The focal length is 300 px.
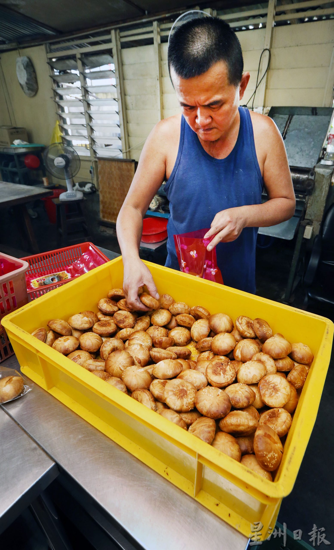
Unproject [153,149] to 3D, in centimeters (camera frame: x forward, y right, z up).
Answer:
(159, -7, 67)

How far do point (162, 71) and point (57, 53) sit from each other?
2864 mm

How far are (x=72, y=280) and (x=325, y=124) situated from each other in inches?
134

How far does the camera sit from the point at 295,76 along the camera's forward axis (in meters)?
4.03

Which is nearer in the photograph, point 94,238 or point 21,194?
point 21,194

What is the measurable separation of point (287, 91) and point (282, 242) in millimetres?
2200

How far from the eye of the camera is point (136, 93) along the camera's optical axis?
567 cm

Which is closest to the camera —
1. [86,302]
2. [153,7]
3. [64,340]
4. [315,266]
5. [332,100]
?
[64,340]

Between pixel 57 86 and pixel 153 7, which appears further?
pixel 57 86

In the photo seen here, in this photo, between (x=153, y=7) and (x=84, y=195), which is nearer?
(x=153, y=7)

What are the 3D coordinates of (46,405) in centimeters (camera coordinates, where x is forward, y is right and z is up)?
(109, -44, -47)

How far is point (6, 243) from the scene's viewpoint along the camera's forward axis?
5.85 m

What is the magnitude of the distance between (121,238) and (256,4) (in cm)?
452

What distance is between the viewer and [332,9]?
138 inches

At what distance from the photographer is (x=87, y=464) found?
91cm

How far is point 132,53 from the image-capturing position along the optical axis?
541 centimetres

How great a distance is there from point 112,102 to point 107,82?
1.30 feet

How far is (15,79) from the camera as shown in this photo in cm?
769

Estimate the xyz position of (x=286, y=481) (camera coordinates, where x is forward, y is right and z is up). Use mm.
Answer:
(655, 262, -453)

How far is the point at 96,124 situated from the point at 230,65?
6222 mm

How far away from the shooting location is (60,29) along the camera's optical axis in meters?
5.90

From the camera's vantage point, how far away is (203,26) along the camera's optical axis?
1112 millimetres

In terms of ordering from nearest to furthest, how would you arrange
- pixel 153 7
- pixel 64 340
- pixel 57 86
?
1. pixel 64 340
2. pixel 153 7
3. pixel 57 86
